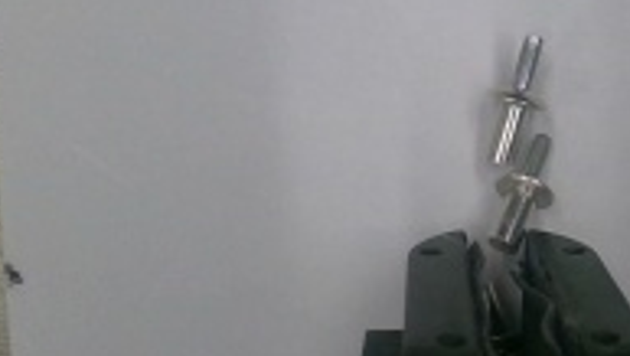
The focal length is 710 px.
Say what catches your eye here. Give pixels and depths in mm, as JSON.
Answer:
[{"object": "white table", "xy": [233, 99], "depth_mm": 118}, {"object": "small silver screw", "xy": [523, 200], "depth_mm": 107}]

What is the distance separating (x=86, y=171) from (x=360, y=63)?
0.047m

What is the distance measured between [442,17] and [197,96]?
0.041 m

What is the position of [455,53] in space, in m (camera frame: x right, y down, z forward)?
(0.022, -0.019, 0.111)

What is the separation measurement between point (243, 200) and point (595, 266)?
0.189ft

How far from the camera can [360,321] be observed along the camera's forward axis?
0.112 meters

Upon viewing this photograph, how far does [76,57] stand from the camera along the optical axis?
0.123 m

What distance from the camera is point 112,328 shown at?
0.393 feet

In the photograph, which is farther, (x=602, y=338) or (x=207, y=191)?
(x=207, y=191)

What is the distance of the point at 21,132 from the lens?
0.124m

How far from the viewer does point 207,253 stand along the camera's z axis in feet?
0.385

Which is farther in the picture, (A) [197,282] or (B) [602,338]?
(A) [197,282]

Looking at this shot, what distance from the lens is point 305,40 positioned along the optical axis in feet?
0.380

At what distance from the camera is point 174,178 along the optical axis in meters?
0.119

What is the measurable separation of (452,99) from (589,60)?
0.022 metres

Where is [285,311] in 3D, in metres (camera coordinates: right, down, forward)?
(-0.004, 0.021, 0.114)

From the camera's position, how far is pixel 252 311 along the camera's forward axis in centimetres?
11.5

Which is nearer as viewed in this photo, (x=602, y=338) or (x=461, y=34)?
(x=602, y=338)
